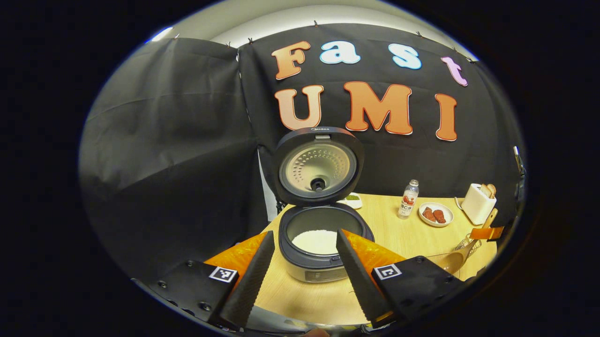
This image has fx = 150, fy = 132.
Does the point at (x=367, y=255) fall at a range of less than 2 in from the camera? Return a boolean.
False
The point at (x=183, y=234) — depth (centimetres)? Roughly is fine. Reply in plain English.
The range from the camera to the point at (x=183, y=234) is 52 cm.
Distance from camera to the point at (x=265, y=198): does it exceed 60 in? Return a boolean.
False
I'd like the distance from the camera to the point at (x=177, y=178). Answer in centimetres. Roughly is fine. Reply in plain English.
The point at (x=177, y=178) has a depth from the camera of 50 cm.
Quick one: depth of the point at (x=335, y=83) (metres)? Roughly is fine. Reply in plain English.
The distance between the lens and the point at (x=335, y=83) is 0.64 m.
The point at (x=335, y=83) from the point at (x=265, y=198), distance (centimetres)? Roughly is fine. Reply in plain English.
A string stretched from the point at (x=335, y=83) to the point at (x=265, y=198) would measure 110 cm.
